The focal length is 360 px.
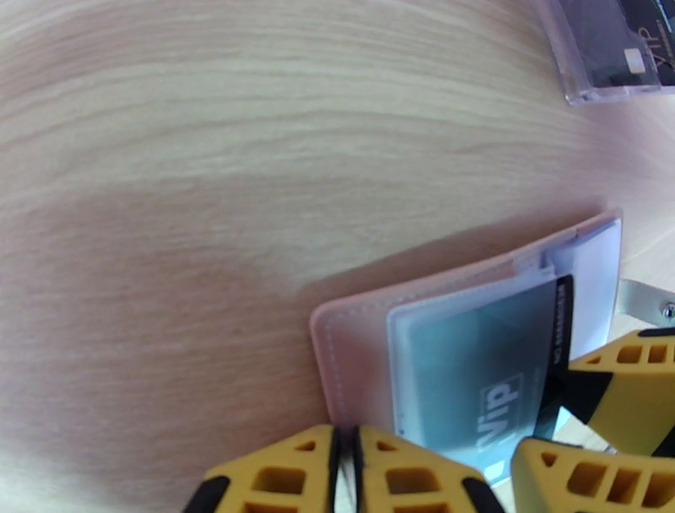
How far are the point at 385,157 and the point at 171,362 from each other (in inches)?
2.79

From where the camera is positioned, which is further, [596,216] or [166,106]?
[596,216]

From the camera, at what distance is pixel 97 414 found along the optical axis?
0.066m

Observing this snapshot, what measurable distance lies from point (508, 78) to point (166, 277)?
11.9 centimetres

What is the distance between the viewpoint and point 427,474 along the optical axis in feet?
0.220

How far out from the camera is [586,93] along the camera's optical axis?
0.112 metres

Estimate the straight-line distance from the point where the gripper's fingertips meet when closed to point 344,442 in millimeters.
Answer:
4

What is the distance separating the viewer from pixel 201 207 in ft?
0.231

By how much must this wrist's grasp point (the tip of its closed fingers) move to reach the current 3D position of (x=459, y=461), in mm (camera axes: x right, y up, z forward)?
(38, -19, 11)

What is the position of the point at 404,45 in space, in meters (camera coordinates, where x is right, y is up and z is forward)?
(0.018, 0.060, 0.082)

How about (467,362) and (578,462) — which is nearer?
(578,462)

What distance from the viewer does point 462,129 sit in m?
0.093

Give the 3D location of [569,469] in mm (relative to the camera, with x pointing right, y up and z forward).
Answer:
(59, -53, 62)

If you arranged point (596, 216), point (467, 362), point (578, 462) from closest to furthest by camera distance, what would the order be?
point (578, 462)
point (467, 362)
point (596, 216)

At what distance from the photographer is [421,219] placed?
0.092m

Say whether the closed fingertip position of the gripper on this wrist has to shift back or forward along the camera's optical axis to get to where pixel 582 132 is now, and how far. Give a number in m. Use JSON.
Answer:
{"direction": "forward", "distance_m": 0.030}

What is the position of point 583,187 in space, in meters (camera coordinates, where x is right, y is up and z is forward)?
(0.106, 0.033, 0.124)

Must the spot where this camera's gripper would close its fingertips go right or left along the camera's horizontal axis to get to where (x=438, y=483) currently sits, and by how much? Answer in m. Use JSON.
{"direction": "right", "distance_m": 0.018}

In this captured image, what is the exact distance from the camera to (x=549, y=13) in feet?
0.339

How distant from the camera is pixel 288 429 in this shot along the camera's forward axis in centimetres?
8.6

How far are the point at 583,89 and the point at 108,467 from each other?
0.224m

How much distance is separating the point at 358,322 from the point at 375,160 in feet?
0.130

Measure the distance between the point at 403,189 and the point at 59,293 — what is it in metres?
0.088

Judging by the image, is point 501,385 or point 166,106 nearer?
point 166,106

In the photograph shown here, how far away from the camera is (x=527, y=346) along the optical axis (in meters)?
0.095

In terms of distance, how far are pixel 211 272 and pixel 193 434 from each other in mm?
43

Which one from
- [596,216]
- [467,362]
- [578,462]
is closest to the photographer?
[578,462]
